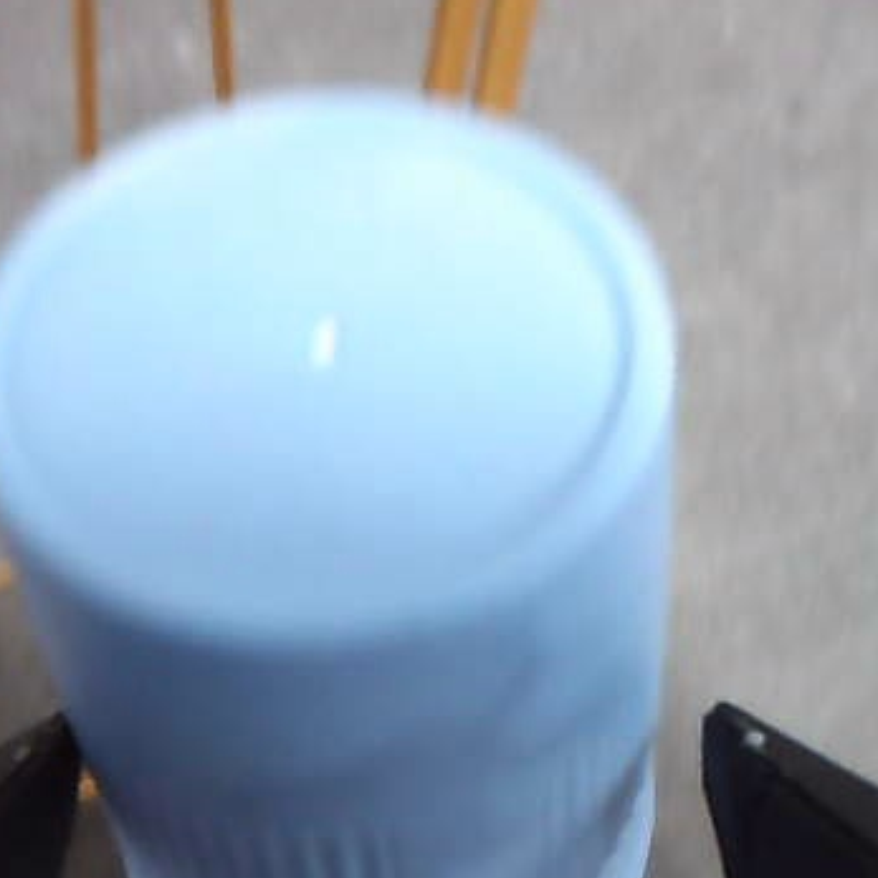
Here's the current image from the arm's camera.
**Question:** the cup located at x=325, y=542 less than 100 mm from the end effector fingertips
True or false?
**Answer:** True.

